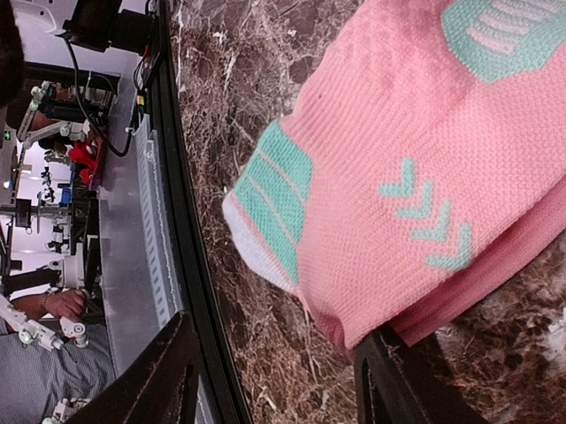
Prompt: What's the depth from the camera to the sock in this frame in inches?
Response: 2.9 inches

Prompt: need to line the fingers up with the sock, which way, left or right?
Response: right

